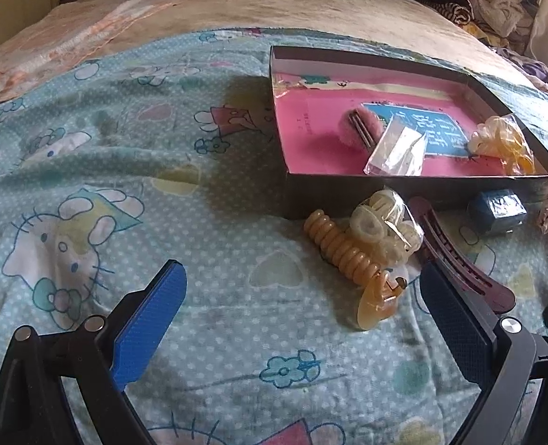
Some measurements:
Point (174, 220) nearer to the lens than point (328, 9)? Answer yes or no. yes
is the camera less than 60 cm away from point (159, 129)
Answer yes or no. yes
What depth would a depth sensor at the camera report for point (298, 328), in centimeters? 14.7
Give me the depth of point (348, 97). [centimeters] 29.6
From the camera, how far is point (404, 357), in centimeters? 13.7
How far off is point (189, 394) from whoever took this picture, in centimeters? 12.3
